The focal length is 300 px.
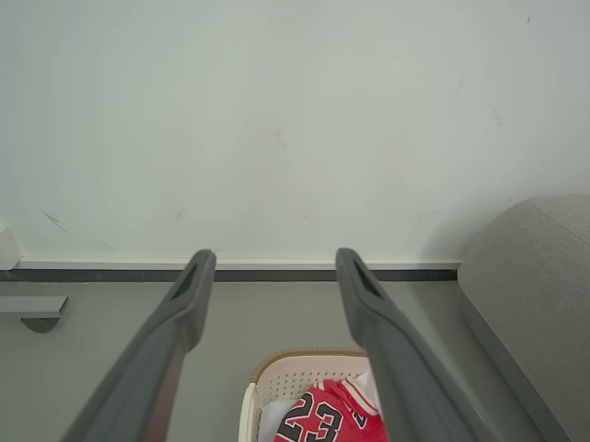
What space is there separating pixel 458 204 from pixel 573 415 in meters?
0.439

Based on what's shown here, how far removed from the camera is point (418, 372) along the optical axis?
6.4 cm

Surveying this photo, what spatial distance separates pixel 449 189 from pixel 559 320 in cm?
33.0

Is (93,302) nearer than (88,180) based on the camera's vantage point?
No

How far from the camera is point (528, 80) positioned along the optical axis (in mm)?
591

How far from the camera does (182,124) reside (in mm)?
541

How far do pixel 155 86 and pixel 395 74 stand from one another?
16.49 inches

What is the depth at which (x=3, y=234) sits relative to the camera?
0.571 meters

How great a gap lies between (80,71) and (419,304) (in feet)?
2.850

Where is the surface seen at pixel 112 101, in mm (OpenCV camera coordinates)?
(-317, -210, 501)

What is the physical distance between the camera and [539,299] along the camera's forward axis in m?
0.502

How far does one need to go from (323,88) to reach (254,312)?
0.496 meters

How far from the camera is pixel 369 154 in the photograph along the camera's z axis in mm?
628

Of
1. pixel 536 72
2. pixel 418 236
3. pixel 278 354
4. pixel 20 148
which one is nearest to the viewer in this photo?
pixel 278 354

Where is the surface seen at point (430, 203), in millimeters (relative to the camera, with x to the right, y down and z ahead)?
(311, -39, 719)

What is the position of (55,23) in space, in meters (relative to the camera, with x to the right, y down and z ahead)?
(-0.368, -0.308, 0.428)

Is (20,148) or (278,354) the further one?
(20,148)

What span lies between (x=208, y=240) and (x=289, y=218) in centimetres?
19.5

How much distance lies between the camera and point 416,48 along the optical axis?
535mm

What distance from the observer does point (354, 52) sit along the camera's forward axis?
523mm

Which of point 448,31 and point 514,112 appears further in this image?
point 514,112

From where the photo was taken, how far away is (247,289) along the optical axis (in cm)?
74.9

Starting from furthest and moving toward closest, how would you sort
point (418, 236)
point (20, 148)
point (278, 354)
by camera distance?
point (418, 236) > point (20, 148) > point (278, 354)
